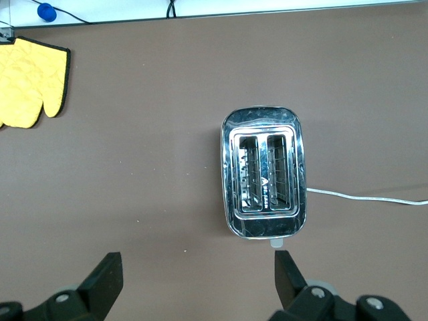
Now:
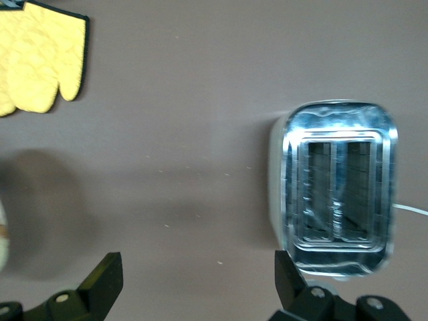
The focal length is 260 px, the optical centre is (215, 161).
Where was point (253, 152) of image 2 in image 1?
[208, 155]
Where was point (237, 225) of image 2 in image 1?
[198, 216]
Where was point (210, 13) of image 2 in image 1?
[170, 46]
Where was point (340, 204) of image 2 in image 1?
[265, 182]
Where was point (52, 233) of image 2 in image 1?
[33, 235]
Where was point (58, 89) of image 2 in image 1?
[42, 108]
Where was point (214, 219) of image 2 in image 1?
[178, 212]
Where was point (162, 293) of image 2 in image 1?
[135, 284]
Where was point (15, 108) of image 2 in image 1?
[2, 124]
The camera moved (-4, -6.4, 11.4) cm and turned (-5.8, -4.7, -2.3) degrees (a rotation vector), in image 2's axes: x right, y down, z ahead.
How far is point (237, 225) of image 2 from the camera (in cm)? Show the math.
In image 1: (198, 216)
Lens distortion: small
Corrected for the turn = (198, 216) rotated by (5.8, 4.7, 2.3) degrees = (218, 189)
Shift in y = 189 - 225 = -36 px
Pixels from centre = 189 - 161 = 28 px
Depth = (focal length * move down - pixels from centre * move ahead) / shift = (260 * (-6.4) - 28 * 11.4) / (-36) = (-1664 - 319.2) / (-36) = -1983.2 / (-36) = 55.1 cm
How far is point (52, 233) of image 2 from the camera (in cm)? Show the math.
In image 1: (33, 235)
Lens distortion: small
Corrected for the turn = (33, 235) rotated by (5.8, 4.7, 2.3) degrees = (64, 198)
Shift in y = 198 - 233 = -35 px
Pixels from centre = 198 - 161 = 37 px
Depth = (focal length * move down - pixels from centre * move ahead) / shift = (260 * (-6.4) - 37 * 11.4) / (-35) = (-1664 - 421.8) / (-35) = -2085.8 / (-35) = 59.6 cm
